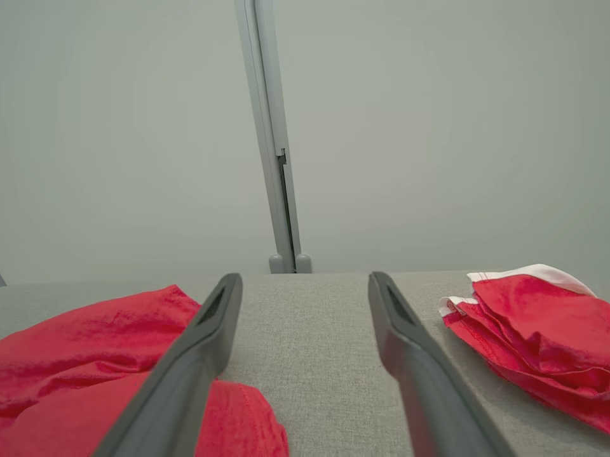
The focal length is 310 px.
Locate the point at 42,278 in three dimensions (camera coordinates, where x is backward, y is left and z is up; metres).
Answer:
(-0.935, 0.824, -0.155)

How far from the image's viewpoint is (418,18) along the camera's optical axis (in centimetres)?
59.0

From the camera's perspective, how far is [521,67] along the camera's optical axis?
0.59 m

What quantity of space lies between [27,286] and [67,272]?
1.450ft

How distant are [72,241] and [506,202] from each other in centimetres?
112.6

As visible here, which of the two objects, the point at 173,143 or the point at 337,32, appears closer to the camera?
the point at 337,32

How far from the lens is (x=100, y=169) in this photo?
78.2 centimetres

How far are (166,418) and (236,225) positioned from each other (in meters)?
0.75

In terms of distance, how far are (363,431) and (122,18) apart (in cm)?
84.2

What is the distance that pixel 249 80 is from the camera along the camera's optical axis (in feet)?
2.19

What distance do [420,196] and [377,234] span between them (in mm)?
127

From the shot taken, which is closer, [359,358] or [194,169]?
[359,358]

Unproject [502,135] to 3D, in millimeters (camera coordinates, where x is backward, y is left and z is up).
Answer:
(-637, -393, 185)

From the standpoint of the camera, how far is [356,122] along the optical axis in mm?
666

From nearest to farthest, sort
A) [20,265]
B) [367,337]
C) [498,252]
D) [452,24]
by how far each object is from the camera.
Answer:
[367,337]
[452,24]
[498,252]
[20,265]

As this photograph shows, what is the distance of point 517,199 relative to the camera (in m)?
0.68

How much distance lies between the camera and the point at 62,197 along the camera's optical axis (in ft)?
2.70

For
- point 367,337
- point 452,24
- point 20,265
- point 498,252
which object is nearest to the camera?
point 367,337

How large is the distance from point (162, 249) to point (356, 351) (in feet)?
2.33

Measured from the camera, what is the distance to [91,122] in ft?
2.43

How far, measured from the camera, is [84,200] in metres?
0.82

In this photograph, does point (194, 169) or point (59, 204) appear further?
point (59, 204)

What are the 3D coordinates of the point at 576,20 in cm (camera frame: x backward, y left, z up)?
(-55.5, -47.4, 36.5)
